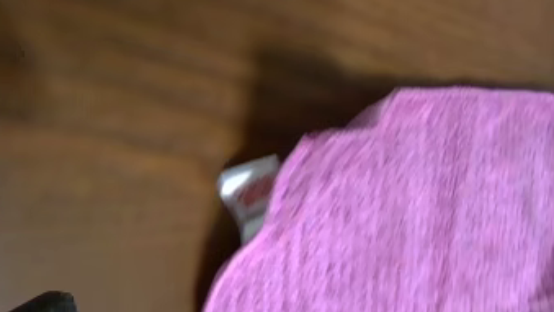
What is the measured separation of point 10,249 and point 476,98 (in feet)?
0.70

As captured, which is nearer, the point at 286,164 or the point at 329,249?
the point at 286,164

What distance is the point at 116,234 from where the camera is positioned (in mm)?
163

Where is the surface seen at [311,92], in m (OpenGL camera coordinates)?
(0.013, 0.024, -0.202)

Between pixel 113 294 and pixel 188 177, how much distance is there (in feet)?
0.14

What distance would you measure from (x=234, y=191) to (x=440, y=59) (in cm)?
12.9

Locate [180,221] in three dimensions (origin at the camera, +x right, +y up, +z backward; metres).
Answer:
(-0.031, -0.021, -0.176)

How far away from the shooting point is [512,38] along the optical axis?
11.46 inches

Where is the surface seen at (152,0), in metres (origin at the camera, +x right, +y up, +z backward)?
(-0.036, 0.046, -0.157)

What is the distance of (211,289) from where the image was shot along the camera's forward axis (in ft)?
0.60

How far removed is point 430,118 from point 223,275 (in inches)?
4.78

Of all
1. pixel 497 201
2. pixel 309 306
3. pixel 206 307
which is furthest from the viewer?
pixel 497 201

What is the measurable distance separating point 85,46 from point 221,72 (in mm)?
44

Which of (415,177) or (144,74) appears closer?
(144,74)

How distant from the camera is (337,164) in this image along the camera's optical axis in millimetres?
209

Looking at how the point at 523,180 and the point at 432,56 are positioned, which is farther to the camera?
the point at 523,180

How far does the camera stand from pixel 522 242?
328 millimetres

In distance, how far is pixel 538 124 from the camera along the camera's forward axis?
31.8cm

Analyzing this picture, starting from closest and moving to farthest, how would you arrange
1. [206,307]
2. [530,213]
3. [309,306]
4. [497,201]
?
[206,307], [309,306], [497,201], [530,213]

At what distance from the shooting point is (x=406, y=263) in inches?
9.85

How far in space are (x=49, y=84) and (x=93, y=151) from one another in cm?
2.2

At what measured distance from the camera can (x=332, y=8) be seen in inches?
7.94

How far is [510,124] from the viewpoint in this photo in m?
0.29
